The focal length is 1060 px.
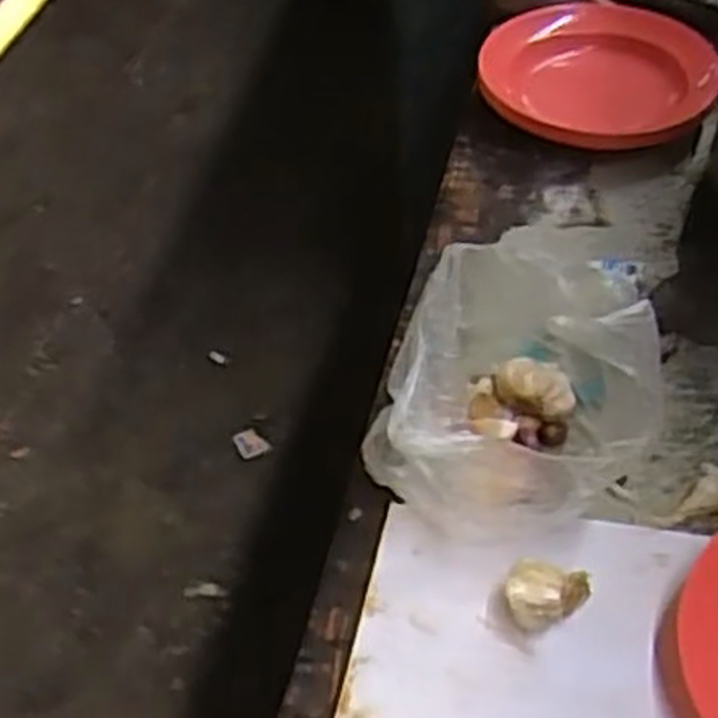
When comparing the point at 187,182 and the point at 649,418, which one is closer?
the point at 649,418

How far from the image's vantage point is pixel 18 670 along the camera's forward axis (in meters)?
1.396

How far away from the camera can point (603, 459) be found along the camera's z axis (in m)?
0.590

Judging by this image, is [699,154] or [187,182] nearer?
[699,154]

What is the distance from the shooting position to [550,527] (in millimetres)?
662

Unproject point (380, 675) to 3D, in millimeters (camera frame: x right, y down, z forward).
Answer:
(12, 182, 610)

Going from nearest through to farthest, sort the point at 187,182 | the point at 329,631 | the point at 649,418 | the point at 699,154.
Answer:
1. the point at 649,418
2. the point at 329,631
3. the point at 699,154
4. the point at 187,182

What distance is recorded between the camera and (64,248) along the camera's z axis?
2.018m

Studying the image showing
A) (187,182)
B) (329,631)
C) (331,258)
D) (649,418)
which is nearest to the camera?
(649,418)

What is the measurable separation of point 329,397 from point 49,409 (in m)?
0.454

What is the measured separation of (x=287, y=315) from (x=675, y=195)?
99.2cm

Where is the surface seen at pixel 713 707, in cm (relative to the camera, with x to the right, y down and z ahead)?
(19.5, 19.1, 57.9)

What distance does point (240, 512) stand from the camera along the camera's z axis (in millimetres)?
1555

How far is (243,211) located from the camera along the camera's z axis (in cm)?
201.5

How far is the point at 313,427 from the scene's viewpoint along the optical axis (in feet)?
5.308

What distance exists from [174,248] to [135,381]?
13.23 inches

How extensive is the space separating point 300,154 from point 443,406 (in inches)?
58.66

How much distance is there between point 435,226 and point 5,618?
91.1 centimetres

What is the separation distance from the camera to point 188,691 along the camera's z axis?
1367 mm

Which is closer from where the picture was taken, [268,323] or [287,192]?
[268,323]

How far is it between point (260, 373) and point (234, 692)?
0.555 metres

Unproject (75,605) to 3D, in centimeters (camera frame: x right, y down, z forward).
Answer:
(-39.1, 34.0, 146.8)

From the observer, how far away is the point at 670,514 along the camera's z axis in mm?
674
